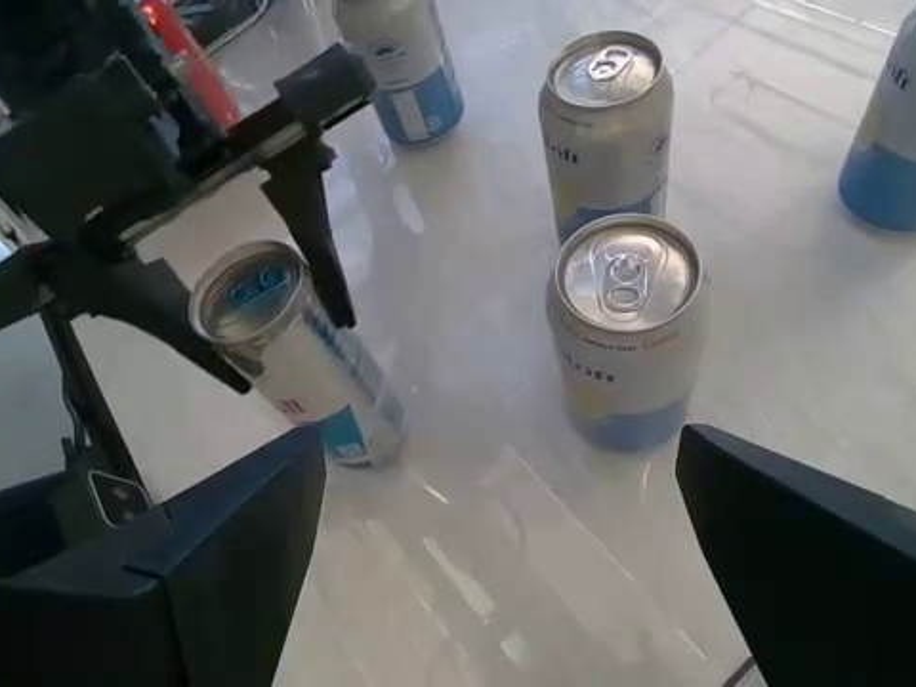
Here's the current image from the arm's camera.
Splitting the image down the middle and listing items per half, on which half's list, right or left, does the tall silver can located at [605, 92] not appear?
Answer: Left.
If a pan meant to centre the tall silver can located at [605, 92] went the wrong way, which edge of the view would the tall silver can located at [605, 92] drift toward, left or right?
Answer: Right.
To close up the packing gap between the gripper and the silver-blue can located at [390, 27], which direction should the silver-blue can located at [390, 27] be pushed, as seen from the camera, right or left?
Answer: Right.
